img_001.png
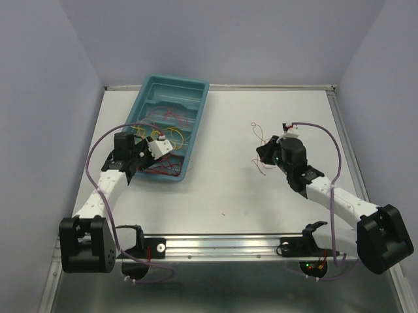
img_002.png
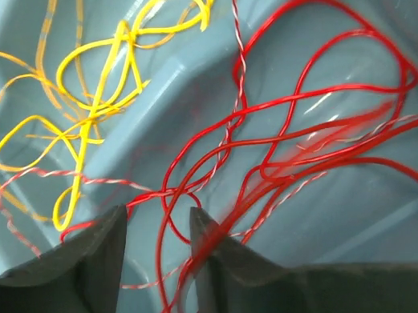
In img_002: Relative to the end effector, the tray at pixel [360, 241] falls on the right.
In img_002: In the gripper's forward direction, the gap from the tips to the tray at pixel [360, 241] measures 0.2 inches.
